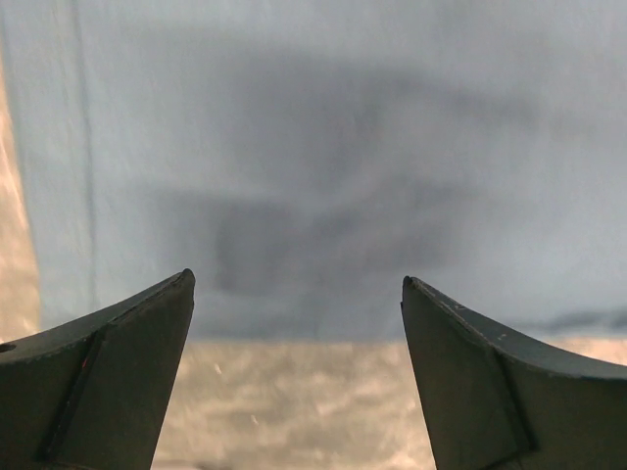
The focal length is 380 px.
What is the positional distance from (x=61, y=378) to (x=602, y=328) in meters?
0.274

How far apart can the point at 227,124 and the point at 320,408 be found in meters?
0.167

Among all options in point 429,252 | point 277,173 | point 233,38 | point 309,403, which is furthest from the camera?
point 309,403

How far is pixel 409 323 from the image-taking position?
0.138 m

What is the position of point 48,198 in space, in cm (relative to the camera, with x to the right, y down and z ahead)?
(-10.8, -1.6, 15.5)

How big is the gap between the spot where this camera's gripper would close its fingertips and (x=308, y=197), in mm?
41

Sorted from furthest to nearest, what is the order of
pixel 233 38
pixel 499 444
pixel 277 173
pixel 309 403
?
pixel 309 403 → pixel 277 173 → pixel 233 38 → pixel 499 444

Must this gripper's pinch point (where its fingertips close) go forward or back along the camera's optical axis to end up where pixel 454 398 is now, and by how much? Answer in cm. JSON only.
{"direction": "back", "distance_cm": 5.4}

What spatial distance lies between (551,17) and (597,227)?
10.8 cm

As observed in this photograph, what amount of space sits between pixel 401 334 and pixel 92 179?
0.167m

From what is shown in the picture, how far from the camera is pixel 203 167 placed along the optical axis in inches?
6.23

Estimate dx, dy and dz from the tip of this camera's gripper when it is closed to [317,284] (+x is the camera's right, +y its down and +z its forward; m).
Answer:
(0.009, 0.005, 0.040)

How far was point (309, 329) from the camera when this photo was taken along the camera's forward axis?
0.654 ft

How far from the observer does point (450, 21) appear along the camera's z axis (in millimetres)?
148

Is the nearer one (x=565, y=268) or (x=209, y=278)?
(x=209, y=278)

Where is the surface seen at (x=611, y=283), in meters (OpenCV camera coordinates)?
(0.170, 0.026, 0.214)

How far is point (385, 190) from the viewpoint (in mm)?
173

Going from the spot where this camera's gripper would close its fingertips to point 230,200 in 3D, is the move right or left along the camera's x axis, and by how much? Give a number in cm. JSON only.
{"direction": "left", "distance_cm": 2.9}

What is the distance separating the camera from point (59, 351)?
74 mm

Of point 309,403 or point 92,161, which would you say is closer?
point 92,161

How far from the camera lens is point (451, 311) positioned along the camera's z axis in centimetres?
10.4

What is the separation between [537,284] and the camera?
0.208 m

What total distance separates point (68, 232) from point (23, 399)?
117mm

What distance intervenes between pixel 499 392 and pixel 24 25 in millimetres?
179

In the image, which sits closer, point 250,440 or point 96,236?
point 96,236

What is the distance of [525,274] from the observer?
0.204m

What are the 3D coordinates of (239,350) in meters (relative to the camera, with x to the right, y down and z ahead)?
(-0.038, 0.059, 0.199)
